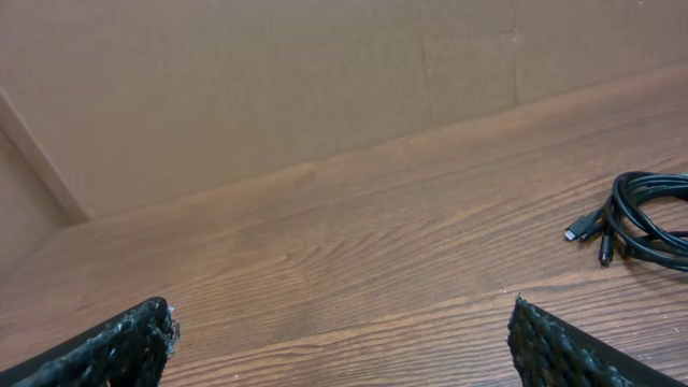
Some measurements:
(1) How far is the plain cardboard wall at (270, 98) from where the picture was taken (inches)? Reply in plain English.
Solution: The distance between the lens and the plain cardboard wall at (270, 98) is 23 in.
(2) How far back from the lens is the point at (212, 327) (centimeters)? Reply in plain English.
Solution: The range from the camera to the point at (212, 327) is 34 cm.
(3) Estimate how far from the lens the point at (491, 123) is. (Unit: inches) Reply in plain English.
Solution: The point at (491, 123) sits 22 in from the camera.
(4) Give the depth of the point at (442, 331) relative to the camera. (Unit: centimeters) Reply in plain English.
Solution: The point at (442, 331) is at a depth of 27 cm.
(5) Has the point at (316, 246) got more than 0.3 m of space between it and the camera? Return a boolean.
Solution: true
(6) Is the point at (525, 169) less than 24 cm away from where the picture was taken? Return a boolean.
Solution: false
